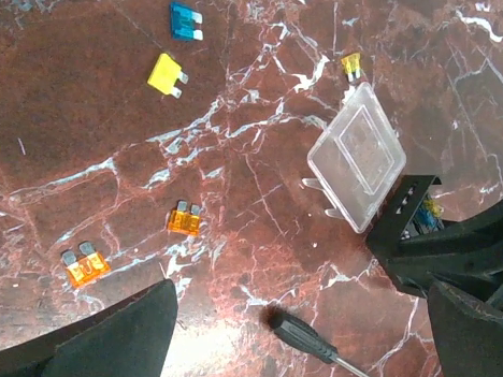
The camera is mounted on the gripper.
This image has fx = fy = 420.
Checking the blue fuse located at column 184, row 17 against the black-handled screwdriver located at column 288, row 328, the one with less depth is the blue fuse.
Going straight from the blue fuse located at column 184, row 17 to the black-handled screwdriver located at column 288, row 328 covers 8 inches.
